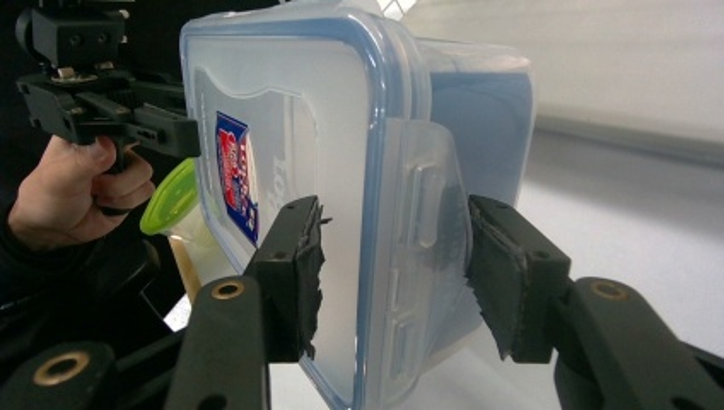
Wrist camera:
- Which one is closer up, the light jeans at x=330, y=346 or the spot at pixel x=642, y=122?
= Light jeans not visible
- depth from camera for the spot at pixel x=420, y=267
Measure in metres. A rough figure will do.
= 0.10
- Where in the image do you see any lid, and how far from the camera (in metres)?
= x=282, y=128, 0.15 metres
- Give me the difference in range between the spot at pixel x=94, y=142 and the spot at pixel x=388, y=345, the first being farther. Measure in metres. A rough figure will do.
= 0.12
